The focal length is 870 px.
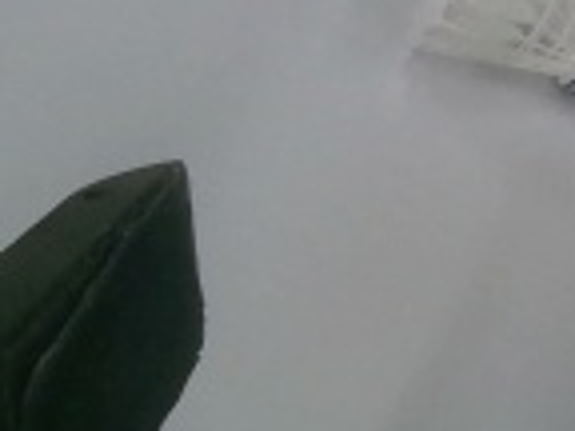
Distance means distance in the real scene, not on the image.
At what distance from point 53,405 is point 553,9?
24.6 cm

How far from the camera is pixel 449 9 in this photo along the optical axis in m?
0.269

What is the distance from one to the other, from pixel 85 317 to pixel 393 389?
0.204 metres

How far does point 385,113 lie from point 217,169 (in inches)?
2.38

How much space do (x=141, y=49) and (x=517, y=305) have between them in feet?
0.500

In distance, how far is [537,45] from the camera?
28.4cm

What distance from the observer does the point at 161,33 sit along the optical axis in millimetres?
308

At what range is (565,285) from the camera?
11.17 inches

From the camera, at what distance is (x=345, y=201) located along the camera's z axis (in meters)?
0.290

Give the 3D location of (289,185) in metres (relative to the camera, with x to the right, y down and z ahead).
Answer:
(0.002, -0.010, 0.291)

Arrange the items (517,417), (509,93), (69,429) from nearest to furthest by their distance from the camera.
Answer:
(69,429) < (517,417) < (509,93)

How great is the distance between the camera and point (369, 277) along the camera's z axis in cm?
28.1

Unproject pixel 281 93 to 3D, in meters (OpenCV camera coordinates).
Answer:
(-0.001, -0.042, 0.303)

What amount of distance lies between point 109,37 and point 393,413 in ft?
0.511

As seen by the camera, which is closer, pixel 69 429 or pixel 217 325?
pixel 69 429

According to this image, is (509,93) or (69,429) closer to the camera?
(69,429)

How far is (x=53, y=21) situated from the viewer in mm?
307

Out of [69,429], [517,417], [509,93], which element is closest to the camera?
[69,429]

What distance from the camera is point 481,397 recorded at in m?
0.269

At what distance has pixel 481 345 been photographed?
0.902 ft

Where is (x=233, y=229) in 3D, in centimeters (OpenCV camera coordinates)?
(-1.5, 0.4, 28.5)

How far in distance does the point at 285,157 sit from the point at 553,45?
0.099 metres
